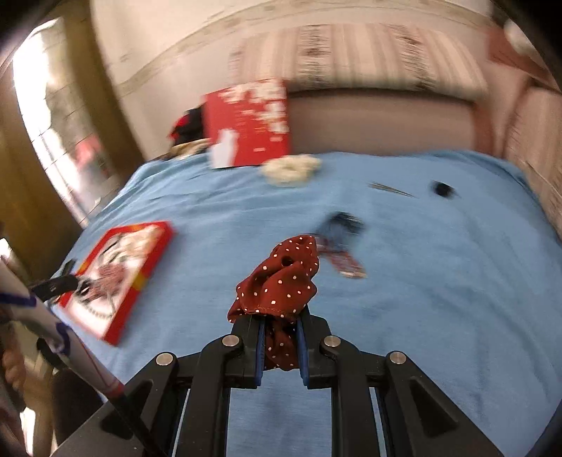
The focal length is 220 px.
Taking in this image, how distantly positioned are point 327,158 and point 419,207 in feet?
0.909

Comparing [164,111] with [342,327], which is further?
[164,111]

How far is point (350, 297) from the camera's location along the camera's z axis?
235 millimetres

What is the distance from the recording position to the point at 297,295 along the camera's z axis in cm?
9.5

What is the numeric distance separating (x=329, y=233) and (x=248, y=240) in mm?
128

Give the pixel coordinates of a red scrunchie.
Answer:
[281,278]

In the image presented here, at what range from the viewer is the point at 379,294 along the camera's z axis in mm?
227

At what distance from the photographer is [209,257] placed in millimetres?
333

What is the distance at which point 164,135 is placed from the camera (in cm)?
104.7

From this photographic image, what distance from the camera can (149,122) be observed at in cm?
98.4

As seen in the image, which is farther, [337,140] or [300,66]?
[337,140]

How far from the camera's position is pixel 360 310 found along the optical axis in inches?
8.65

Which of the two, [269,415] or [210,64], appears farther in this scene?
[210,64]

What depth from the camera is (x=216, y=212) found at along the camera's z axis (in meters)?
0.414

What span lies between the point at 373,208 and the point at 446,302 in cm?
18.9

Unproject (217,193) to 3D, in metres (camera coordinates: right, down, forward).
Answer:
(-0.140, -0.115, 0.479)

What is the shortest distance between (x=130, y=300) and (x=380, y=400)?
14.19 inches

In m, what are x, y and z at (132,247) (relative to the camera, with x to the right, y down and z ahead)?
(-0.282, 0.009, 0.351)
